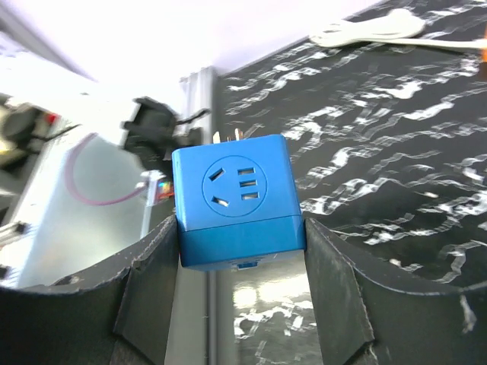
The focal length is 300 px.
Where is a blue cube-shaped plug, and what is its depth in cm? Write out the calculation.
Location: (239, 216)
Edge pixels: (176, 213), (297, 195)
Size in the image = sqrt((297 - 176)**2 + (213 - 195)**2) = 122 px
Actual size ~ 5.7 cm
Distance = focal length * actual size / size in the image = 300 * 5.7 / 122 = 14.0 cm
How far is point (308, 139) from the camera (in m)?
0.462
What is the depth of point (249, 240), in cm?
13.4
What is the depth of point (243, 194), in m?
0.141
